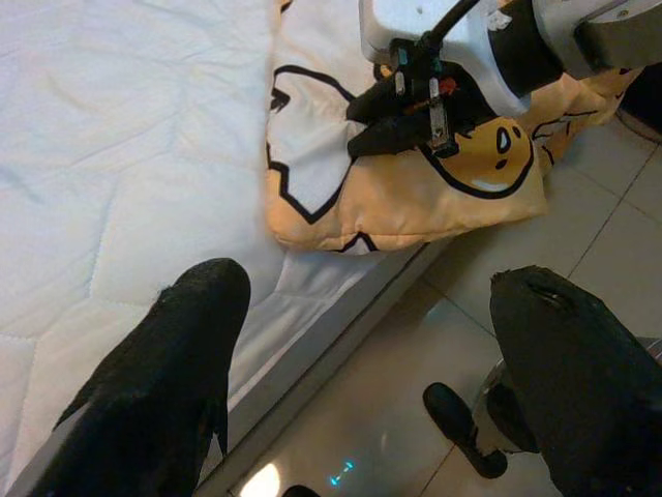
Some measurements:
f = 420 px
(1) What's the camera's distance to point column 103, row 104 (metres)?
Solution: 0.295
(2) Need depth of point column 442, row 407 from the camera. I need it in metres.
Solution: 0.756
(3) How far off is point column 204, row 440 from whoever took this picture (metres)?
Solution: 0.074
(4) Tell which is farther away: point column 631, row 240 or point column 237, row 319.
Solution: point column 631, row 240
